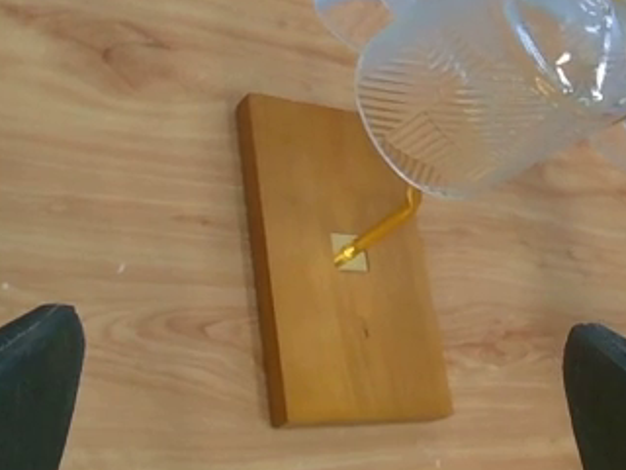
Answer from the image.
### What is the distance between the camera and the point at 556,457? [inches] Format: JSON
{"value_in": 23.1}

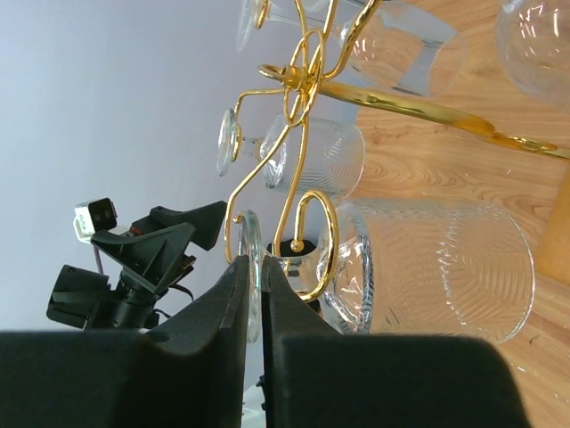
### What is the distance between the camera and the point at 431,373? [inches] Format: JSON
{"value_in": 1.2}

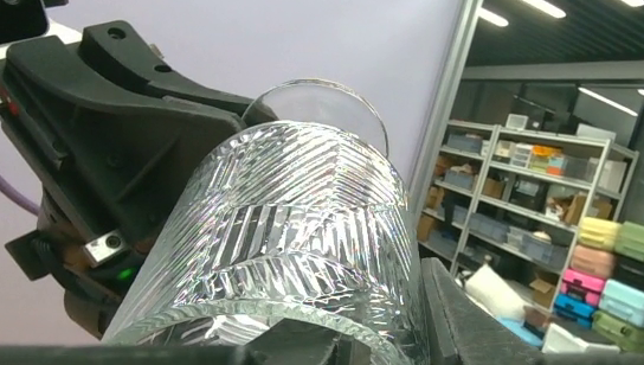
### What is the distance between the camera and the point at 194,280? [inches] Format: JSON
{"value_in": 4.1}

